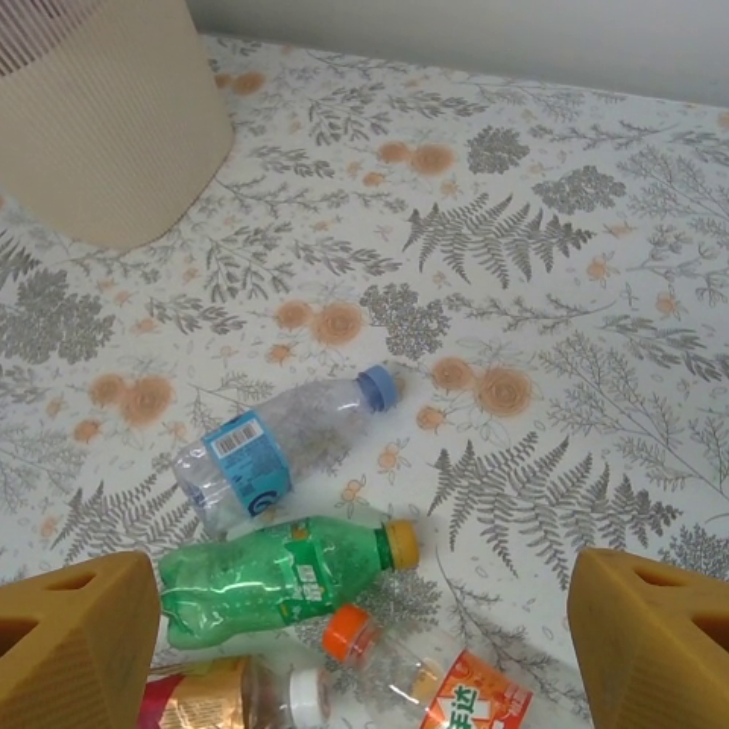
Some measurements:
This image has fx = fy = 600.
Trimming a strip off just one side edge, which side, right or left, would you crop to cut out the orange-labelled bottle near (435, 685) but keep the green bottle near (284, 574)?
Right.
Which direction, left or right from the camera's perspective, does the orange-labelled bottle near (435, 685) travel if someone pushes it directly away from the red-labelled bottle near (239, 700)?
Right.
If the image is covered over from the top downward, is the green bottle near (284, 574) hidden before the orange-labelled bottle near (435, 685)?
Yes.
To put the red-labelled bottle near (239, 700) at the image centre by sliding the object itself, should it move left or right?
Right.
